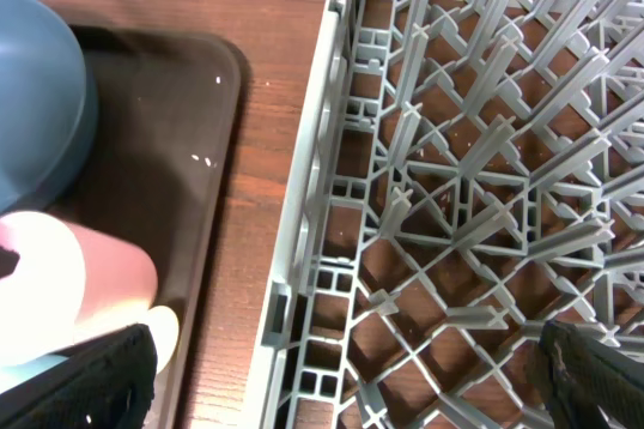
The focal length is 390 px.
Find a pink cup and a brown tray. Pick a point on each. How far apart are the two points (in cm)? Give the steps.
Pink cup: pixel (77, 292), depth ≈ 19.1 cm
Brown tray: pixel (141, 197), depth ≈ 30.0 cm
Gap in the image plane ≈ 5.7 cm
Depth gap = 30.0 - 19.1 = 10.9 cm
Total distance = √(gap in the image plane² + depth gap²) = √(5.7² + 10.9²) = 12.3 cm
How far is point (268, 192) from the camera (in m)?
0.30
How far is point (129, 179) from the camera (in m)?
0.30
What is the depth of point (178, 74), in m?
0.33
